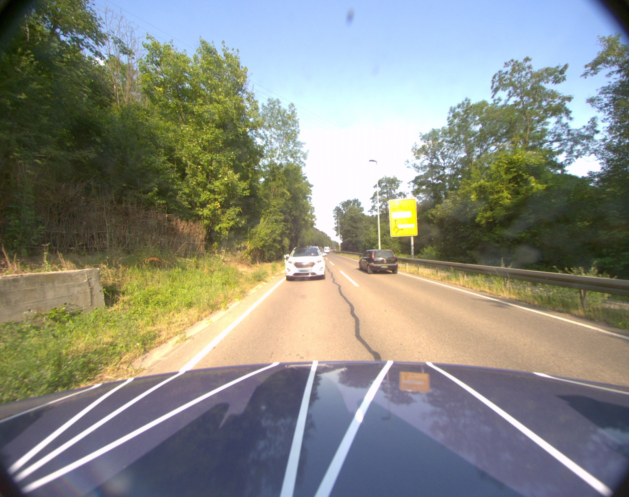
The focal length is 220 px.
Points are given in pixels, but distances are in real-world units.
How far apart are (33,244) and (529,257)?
1838cm

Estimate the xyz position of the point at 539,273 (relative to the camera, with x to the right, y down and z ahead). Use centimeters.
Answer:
(997, 100, 983)

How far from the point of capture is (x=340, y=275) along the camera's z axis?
13339mm

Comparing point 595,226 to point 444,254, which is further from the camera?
point 444,254

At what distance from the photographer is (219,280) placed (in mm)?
9827

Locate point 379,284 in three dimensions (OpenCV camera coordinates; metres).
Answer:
(2.81, 1.47, 9.80)

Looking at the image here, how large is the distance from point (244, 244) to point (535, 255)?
669 inches

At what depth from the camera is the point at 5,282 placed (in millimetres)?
3961

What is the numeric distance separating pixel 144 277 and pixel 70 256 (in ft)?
5.46

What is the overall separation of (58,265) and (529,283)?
12.0 metres

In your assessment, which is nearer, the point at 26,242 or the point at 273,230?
the point at 26,242

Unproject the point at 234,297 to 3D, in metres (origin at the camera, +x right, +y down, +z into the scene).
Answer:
(-2.79, 1.59, 7.60)

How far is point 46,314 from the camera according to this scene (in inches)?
149

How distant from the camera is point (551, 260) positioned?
36.1ft

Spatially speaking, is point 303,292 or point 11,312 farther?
point 303,292

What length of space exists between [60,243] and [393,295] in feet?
30.7

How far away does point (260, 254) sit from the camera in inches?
738

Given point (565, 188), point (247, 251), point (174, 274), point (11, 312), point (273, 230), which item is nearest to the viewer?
point (11, 312)

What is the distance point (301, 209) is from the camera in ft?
99.6

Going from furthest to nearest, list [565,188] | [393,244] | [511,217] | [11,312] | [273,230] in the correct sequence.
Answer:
[393,244] > [273,230] > [511,217] > [565,188] > [11,312]

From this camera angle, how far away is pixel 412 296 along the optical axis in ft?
23.9

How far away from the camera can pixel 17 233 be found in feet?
15.8

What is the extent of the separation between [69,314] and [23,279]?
1100 millimetres
